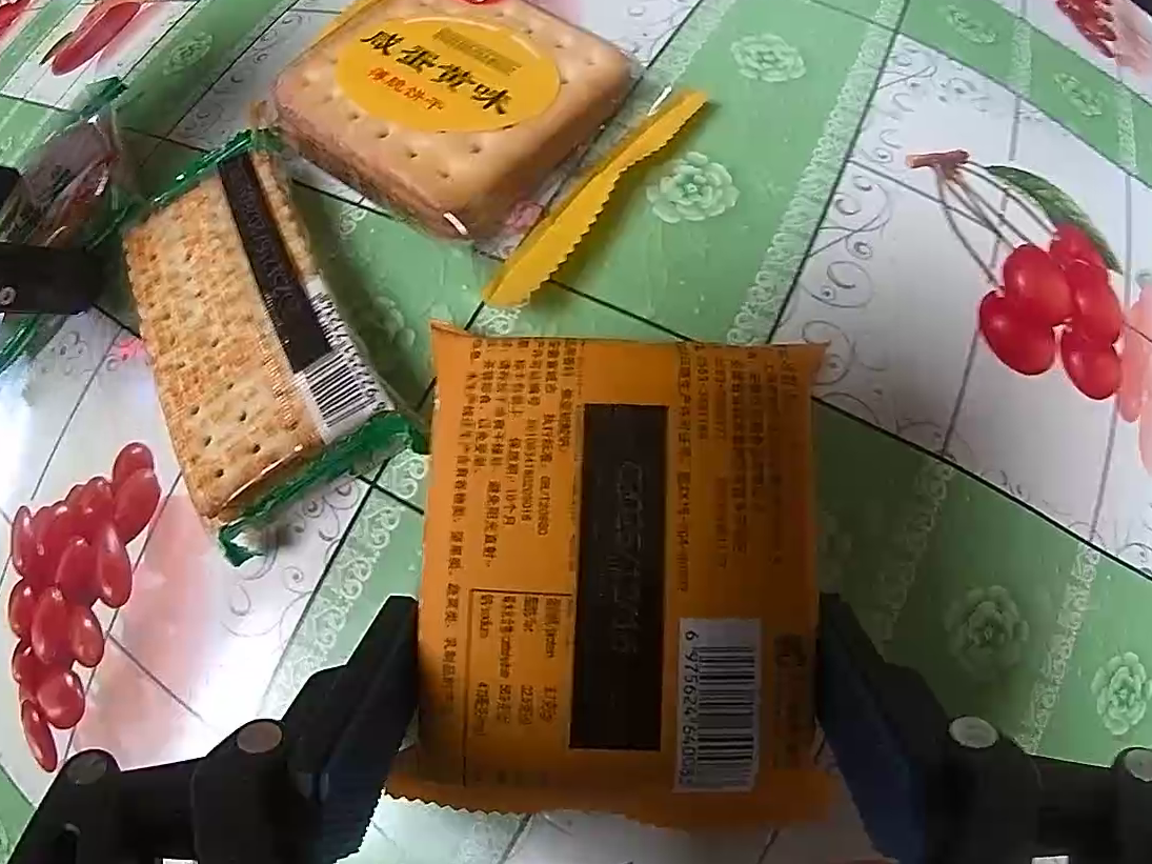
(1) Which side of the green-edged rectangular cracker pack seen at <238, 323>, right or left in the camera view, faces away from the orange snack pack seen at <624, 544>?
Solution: left
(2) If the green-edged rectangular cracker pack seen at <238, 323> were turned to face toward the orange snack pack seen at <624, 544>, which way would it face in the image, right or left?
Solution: right
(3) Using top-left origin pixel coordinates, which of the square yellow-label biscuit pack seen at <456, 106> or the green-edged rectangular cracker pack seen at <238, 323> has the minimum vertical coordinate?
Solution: the square yellow-label biscuit pack
